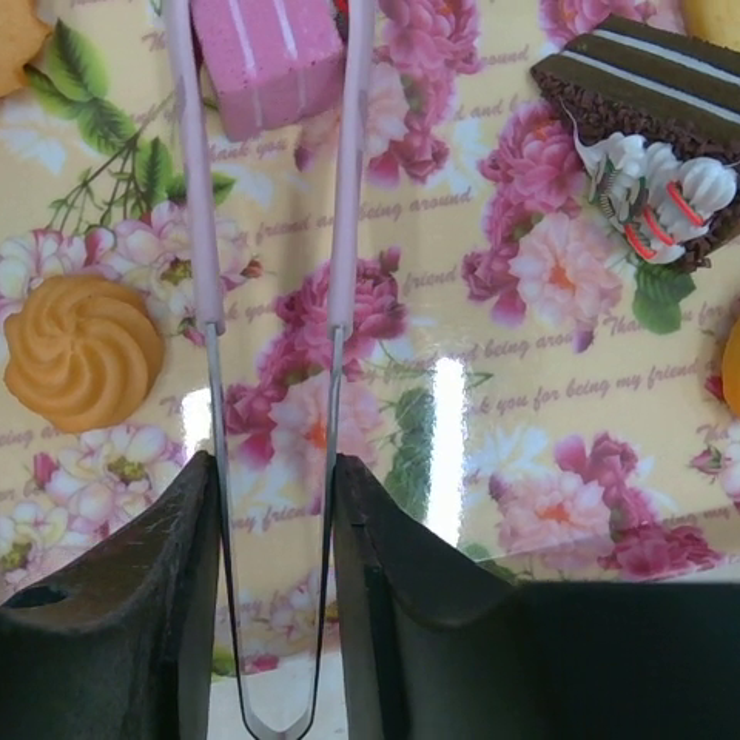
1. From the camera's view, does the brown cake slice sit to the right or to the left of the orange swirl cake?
right
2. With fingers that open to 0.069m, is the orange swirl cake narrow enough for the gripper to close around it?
yes
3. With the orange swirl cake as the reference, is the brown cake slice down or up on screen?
up
